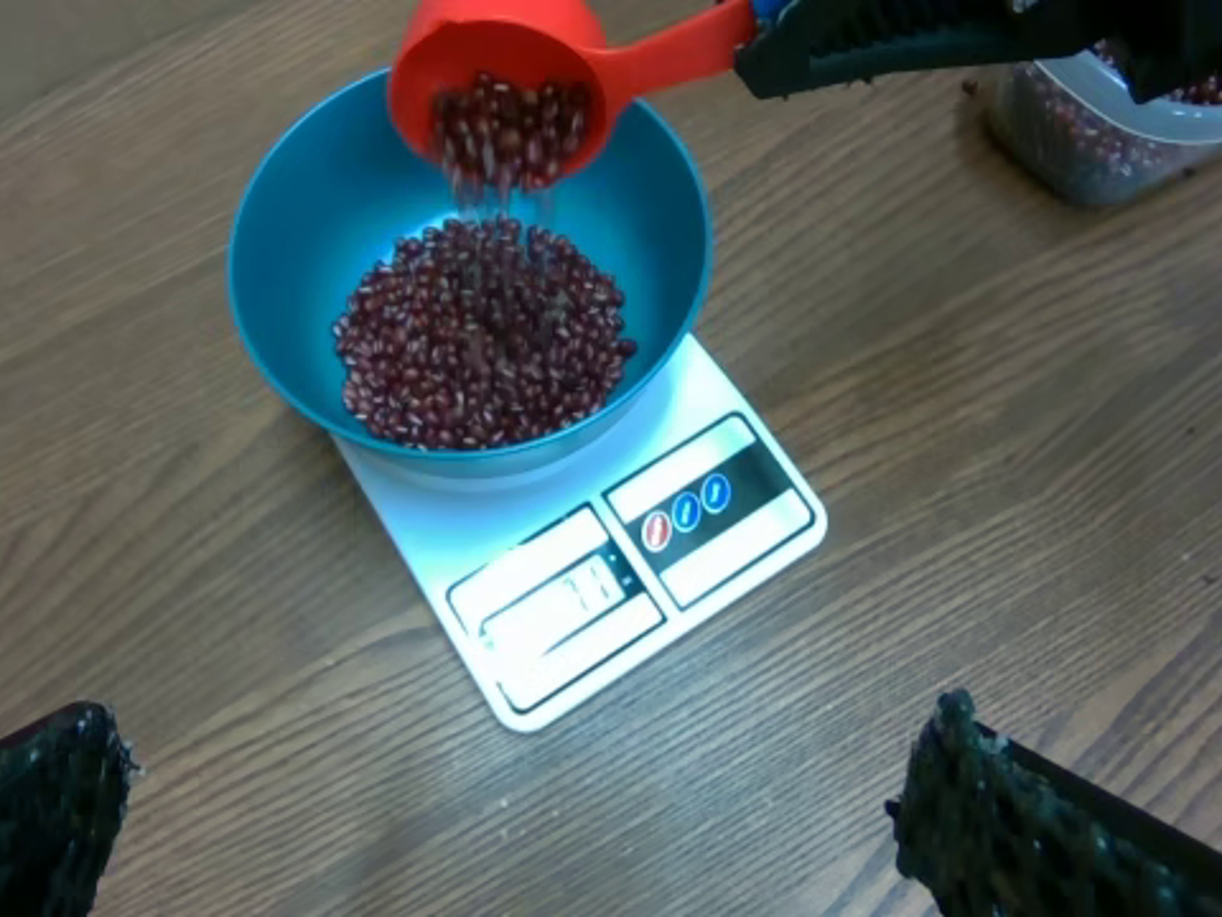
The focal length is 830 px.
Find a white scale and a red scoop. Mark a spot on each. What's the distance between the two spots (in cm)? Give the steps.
White scale: pixel (602, 574), depth ≈ 32.3 cm
Red scoop: pixel (502, 90), depth ≈ 23.6 cm
Difference across the image ≈ 15.4 cm
Depth difference = 32.3 - 23.6 = 8.7 cm
Total distance = √(difference across the image² + depth difference²) = √(15.4² + 8.7²) = 17.7 cm
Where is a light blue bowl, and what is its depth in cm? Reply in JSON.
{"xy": [283, 215], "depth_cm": 31.3}
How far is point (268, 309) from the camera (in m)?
0.300
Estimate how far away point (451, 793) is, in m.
0.314
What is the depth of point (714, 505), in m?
0.330
